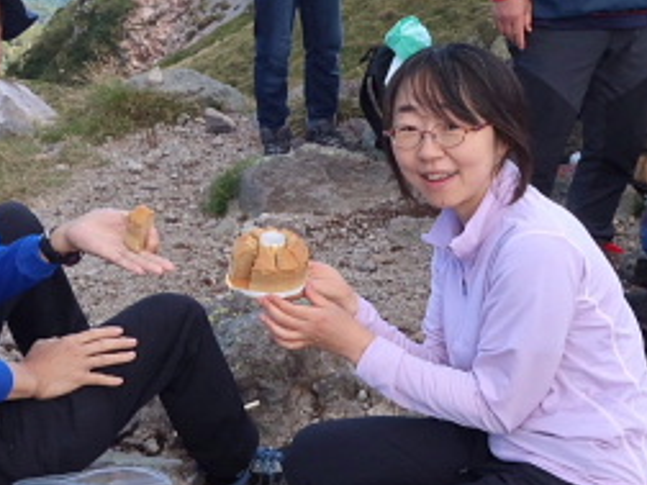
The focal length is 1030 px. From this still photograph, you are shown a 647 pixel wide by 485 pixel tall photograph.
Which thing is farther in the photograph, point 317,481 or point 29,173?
point 29,173

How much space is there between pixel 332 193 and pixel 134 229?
4982 millimetres

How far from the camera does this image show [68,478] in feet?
13.4

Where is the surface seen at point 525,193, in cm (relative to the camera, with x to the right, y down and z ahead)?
(64, -16, 339)

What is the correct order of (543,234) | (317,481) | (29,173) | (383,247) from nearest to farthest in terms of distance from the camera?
(543,234) → (317,481) → (383,247) → (29,173)

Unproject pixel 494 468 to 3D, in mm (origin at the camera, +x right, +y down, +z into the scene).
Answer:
(572, 763, 3643)

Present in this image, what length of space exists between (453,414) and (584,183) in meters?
3.93

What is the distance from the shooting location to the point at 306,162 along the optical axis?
9.16 meters

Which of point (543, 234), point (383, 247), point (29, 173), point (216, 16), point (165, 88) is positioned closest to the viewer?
point (543, 234)

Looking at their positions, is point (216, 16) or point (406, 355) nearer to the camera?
point (406, 355)

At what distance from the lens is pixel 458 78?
3229 mm

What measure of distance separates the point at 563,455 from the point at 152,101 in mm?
10181

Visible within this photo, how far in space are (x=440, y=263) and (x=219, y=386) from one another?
1.12 meters

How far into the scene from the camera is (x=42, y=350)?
12.4 feet

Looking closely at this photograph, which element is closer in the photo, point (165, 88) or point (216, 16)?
point (165, 88)

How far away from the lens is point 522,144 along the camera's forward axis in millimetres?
3359

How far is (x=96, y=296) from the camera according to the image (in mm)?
7817

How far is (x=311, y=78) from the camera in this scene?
9732 mm

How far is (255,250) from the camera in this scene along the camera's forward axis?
11.8 ft

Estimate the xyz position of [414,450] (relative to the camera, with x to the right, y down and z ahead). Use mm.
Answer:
(319, 741, 3814)

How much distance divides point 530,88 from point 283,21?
3.23 metres

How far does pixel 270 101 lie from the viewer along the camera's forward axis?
972cm

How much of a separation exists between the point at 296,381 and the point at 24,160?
7.46 meters
